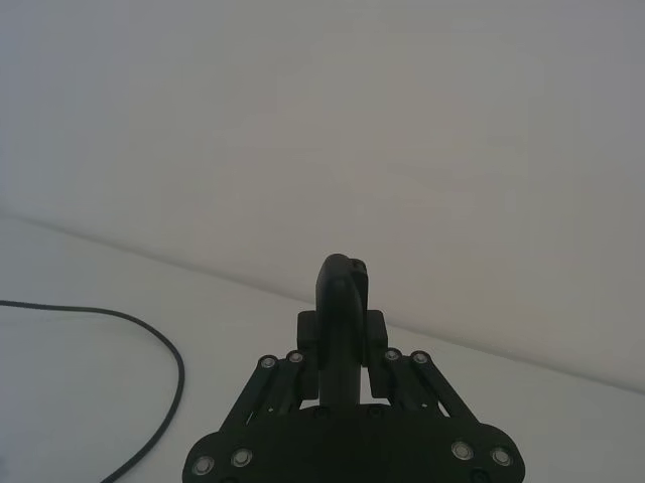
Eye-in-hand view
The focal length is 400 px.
depth difference (the surface at (508, 410) farther than the surface at (606, 145)) = 4.4 centimetres
depth of the surface at (185, 370) = 33.7 centimetres
the surface at (349, 298) distance from lens = 15.0 centimetres
est. distance the surface at (606, 145) to the surface at (508, 410) = 22.0 centimetres
